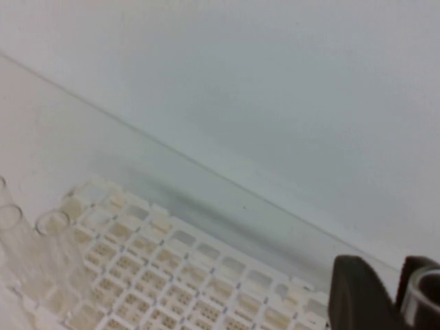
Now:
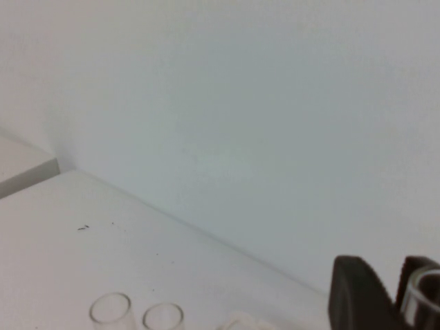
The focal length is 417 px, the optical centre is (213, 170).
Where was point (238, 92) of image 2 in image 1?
out of view
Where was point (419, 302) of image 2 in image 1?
on the gripper
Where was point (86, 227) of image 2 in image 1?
out of view
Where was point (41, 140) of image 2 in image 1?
out of view
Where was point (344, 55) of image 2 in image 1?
out of view
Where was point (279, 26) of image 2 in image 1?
out of view
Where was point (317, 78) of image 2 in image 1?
out of view
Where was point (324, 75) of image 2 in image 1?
out of view
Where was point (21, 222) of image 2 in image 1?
out of view
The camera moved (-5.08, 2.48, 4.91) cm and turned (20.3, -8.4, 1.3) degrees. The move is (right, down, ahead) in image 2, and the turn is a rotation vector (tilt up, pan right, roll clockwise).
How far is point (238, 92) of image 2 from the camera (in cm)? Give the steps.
Same point in image 1: out of view, so can't triangulate
Depth ≈ 37.7 cm
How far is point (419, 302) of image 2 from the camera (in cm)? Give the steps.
Same point in image 1: it moves with the camera, so can't triangulate
Depth ≈ 10.3 cm
